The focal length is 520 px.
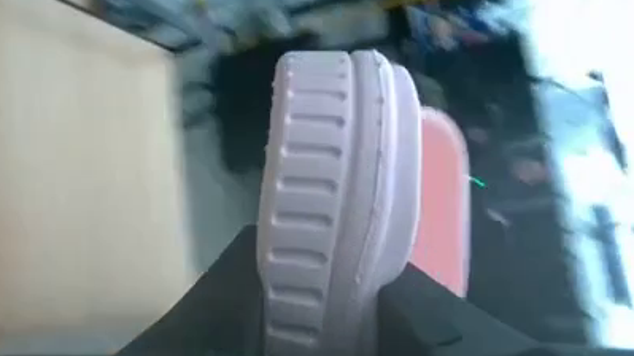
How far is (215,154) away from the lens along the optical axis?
7.507 ft

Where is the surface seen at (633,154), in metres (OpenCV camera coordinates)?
(1.958, -0.151, 3.441)

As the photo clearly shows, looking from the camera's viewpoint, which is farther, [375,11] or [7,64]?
[375,11]

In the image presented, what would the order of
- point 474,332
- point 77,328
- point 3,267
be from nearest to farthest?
1. point 474,332
2. point 3,267
3. point 77,328

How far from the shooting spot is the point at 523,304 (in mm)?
3574

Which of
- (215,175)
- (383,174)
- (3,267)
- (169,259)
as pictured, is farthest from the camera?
(215,175)

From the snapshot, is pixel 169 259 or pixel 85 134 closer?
pixel 85 134

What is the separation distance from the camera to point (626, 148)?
344.8cm

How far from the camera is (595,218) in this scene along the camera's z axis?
3.521 m

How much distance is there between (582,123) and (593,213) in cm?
58.4

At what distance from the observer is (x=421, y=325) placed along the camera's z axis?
0.069 m

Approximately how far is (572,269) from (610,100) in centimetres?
109.5

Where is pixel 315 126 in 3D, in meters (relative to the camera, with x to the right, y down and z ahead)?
(-0.001, -0.009, 0.089)

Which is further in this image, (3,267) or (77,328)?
(77,328)

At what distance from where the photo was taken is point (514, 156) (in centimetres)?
352.8

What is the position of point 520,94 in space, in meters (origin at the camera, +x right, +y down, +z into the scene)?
(1.310, -0.550, 3.498)

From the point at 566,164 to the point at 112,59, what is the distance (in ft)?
11.919

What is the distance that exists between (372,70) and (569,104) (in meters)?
3.805

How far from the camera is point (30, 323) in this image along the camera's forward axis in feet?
0.770

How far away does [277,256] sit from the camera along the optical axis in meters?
0.084

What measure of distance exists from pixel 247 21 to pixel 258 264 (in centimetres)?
290.7

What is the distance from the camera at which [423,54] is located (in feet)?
10.121
